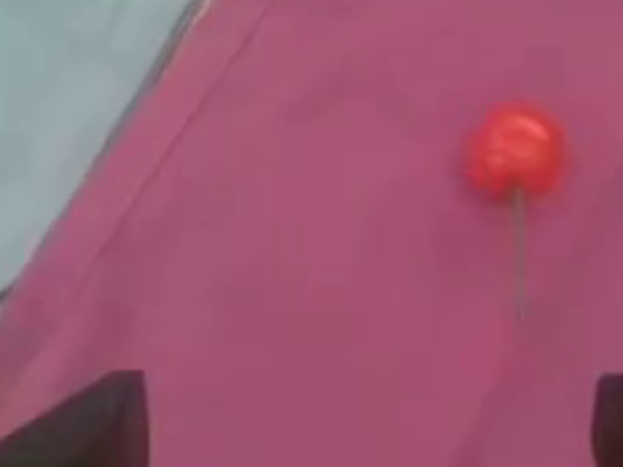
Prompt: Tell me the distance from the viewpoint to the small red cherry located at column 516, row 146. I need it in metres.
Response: 0.22 m

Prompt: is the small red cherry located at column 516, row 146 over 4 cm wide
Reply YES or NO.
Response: NO

